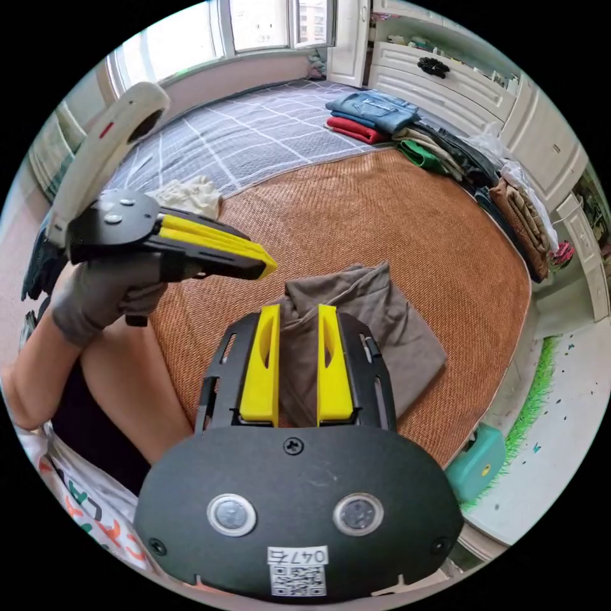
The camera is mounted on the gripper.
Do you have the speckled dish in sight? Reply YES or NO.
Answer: NO
Is the spot at pixel (322, 193) nearer to the camera than the spot at pixel (443, 346), or the other way round?
Answer: the spot at pixel (443, 346)
What is the distance between the woven orange mat at (407, 210) and the spot at pixel (347, 261), measured point to point? It may not be in the frame, in which case answer "absent".
Answer: 22.4 centimeters
Camera-wise, the spot at pixel (450, 286) or the spot at pixel (452, 400), which is closer?
Answer: the spot at pixel (452, 400)
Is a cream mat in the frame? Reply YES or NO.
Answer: NO
